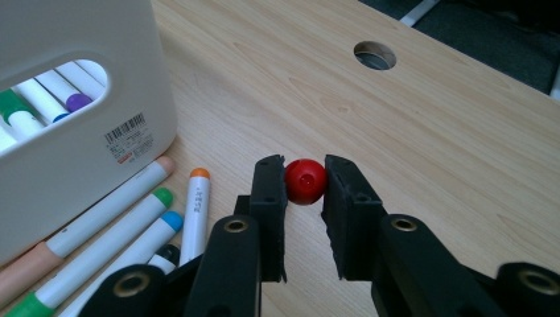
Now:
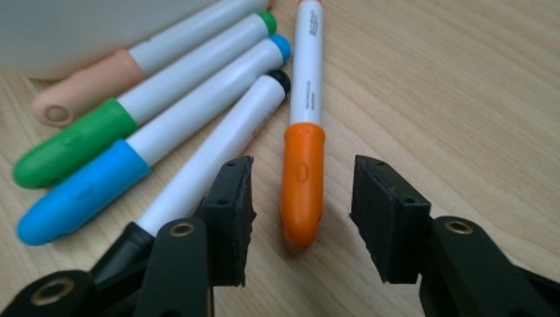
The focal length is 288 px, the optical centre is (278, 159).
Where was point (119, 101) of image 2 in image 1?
[37, 294]
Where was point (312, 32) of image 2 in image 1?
[196, 209]
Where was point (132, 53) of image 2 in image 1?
[49, 244]
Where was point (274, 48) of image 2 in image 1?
[166, 226]
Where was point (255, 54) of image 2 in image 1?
[151, 234]
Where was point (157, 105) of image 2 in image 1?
[71, 287]
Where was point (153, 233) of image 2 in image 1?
out of view
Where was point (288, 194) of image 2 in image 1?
out of view
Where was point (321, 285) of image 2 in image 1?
out of view
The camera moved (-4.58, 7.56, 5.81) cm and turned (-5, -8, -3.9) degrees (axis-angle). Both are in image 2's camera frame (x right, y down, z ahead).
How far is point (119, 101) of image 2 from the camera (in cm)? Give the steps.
Match in image 1: (37, 294)
Lens distortion: small
With the camera's turn undone = (37, 294) rotated by (5, 8, 3.9) degrees = (98, 240)
Disparity in y = 240 − 101 = 139 px
Pixels from centre = 240 − 159 = 81 px
Depth = (focal length × move down − pixels from centre × move ahead) ÷ disparity = (288 × 7.56 − 81 × 5.81) ÷ 139 = (2177.28 − 470.61) ÷ 139 = 1706.67 ÷ 139 = 12.3 cm
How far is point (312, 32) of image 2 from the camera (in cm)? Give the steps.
Match in image 1: (196, 209)
Lens distortion: small
With the camera's turn undone = (196, 209) rotated by (5, 8, 3.9) degrees = (236, 178)
Disparity in y = 178 − 32 = 146 px
Pixels from centre = 178 − 159 = 19 px
Depth = (focal length × move down − pixels from centre × move ahead) ÷ disparity = (288 × 7.56 − 19 × 5.81) ÷ 146 = (2177.28 − 110.39) ÷ 146 = 2066.89 ÷ 146 = 14.2 cm
